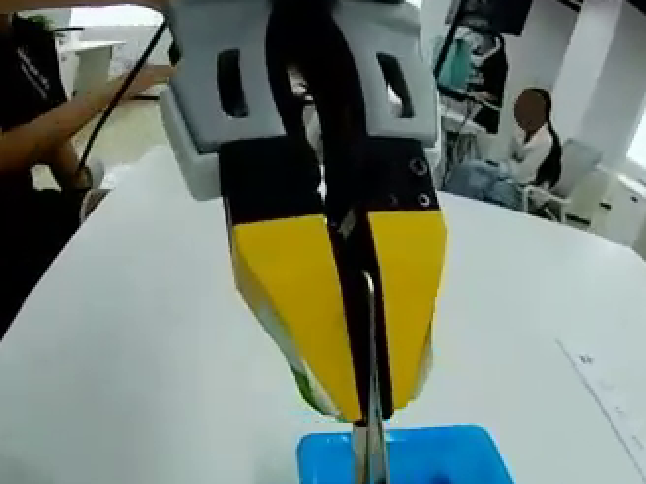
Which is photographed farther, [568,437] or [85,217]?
[85,217]

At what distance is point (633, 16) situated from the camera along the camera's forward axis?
2.795 metres

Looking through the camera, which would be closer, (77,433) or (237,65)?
(237,65)

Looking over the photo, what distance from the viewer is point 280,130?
10.0 cm

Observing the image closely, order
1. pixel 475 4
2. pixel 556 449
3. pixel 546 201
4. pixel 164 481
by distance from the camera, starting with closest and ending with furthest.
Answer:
pixel 164 481 < pixel 556 449 < pixel 475 4 < pixel 546 201

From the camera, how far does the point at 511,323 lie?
44.5 centimetres

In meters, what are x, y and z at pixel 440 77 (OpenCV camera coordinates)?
(0.515, -0.783, 1.786)

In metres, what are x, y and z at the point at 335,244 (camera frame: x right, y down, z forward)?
(0.003, 0.001, 0.092)

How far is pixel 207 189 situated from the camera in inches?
3.98

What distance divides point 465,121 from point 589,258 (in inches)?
62.92

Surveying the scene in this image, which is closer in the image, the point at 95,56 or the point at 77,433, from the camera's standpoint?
the point at 77,433

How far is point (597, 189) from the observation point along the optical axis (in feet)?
10.736

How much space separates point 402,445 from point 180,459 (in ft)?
0.459

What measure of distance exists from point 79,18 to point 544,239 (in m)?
4.597

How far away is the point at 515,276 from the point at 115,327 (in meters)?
0.521

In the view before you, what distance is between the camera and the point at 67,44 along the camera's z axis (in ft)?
9.860

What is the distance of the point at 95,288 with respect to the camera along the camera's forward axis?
0.353 meters

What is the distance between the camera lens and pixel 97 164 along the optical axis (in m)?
1.000

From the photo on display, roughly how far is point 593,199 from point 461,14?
259.0 centimetres

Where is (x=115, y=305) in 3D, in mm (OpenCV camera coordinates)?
(-188, 50, 338)

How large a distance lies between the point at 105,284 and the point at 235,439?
0.208 metres

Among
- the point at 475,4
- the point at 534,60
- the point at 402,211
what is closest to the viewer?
the point at 402,211

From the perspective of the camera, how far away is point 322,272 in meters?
0.090
